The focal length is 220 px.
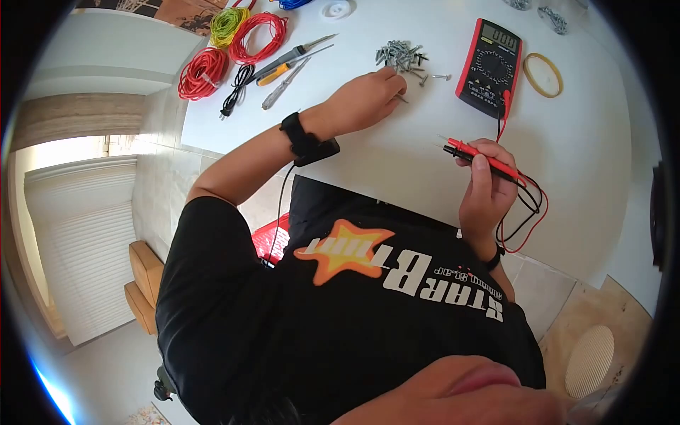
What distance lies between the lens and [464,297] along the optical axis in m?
0.180

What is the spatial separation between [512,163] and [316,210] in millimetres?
408

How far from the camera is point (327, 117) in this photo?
25.4 cm

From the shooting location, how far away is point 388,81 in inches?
9.67

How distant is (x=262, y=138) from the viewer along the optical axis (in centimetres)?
26.8

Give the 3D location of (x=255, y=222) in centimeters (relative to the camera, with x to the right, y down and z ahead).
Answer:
(-55.4, 4.1, 145.3)

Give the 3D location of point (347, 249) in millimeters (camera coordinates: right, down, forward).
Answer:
(13, 34, 222)

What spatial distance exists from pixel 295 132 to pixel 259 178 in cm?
8.3

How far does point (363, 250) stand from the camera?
22.0 cm

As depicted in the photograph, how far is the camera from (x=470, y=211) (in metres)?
0.215

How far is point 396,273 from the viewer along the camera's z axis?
0.667 feet

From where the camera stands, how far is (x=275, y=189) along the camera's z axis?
49.51 inches

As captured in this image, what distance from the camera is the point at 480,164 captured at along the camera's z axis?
185 millimetres

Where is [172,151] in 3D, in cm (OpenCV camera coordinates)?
(-188.7, -75.5, 192.5)

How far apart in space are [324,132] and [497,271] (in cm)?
32.7
